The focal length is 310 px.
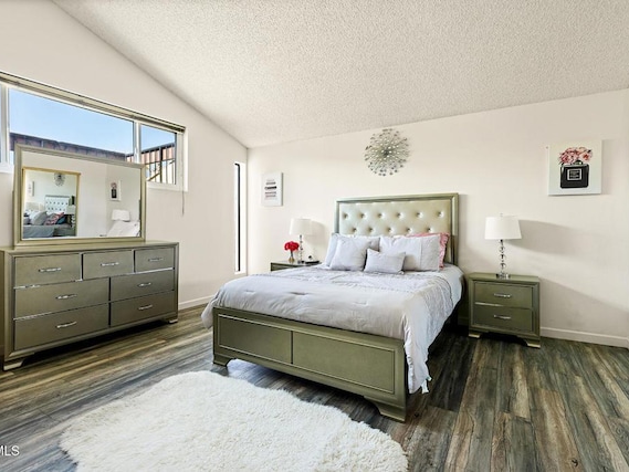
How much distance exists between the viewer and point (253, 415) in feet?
6.22

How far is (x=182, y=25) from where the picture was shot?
315 cm

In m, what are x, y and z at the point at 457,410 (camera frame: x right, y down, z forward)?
(0.90, 1.10, 1.94)

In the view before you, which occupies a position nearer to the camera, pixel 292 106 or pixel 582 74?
pixel 582 74

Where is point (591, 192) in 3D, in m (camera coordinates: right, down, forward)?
(2.77, -0.43, 3.01)

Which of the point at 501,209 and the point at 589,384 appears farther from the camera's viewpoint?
the point at 501,209

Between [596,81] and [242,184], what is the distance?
4.72 m

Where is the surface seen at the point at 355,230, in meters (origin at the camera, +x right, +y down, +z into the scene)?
(0.57, -0.08, 4.28)

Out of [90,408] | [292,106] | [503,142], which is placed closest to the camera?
[90,408]

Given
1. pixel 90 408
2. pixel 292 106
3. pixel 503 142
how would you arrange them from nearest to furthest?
pixel 90 408 < pixel 503 142 < pixel 292 106

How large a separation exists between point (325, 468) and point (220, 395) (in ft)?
3.14

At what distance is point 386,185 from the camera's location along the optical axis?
414 cm

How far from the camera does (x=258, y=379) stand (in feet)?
7.90

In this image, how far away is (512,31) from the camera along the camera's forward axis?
2.57 meters

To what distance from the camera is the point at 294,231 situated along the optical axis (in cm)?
449

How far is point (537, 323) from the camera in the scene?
292 centimetres

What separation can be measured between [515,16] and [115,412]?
4022 millimetres

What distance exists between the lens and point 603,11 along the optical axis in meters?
2.31

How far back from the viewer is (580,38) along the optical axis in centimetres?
252

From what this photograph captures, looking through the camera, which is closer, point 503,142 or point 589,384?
point 589,384

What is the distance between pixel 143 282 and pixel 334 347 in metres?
2.44

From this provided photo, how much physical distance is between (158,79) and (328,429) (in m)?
4.32

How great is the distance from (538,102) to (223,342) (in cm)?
395
